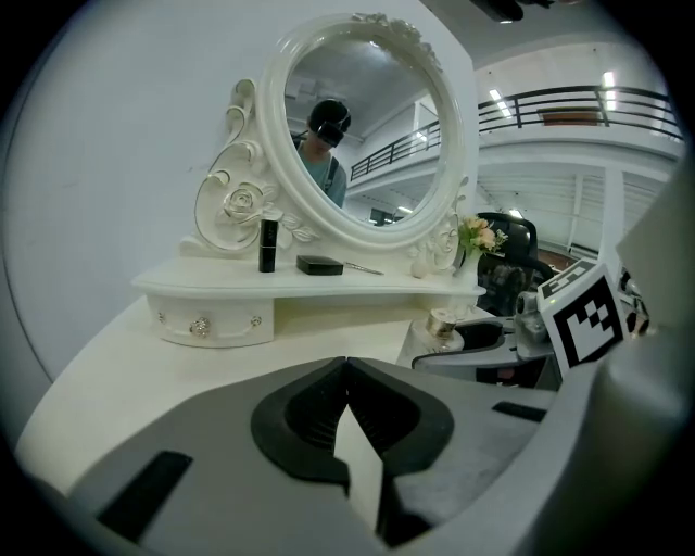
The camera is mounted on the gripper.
- the container at 444,325 depth from viewpoint: 0.158 meters
- the spot at pixel 320,420 depth from viewpoint: 0.074 meters
- the spot at pixel 374,266 depth from viewpoint: 0.432 meters
- the spot at pixel 270,413 depth from viewpoint: 0.050 meters
- the spot at pixel 481,365 depth from viewpoint: 0.110 meters
- the spot at pixel 352,363 depth from viewpoint: 0.095 meters
